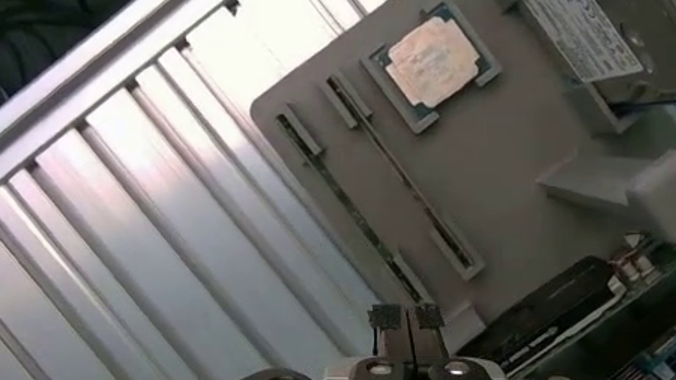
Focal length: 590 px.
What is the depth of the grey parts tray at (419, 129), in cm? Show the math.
True span ≈ 16.7 cm
Edges: (342, 238), (563, 78)
Span in pixels = √((563 - 342)² + (238 - 78)²) = 273 px
Distance from the camera = focal length · true span / span in pixels = 590 · 16.7 / 273 = 36.1 cm
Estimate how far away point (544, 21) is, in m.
0.330
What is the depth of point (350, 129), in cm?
35.9
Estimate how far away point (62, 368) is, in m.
0.365
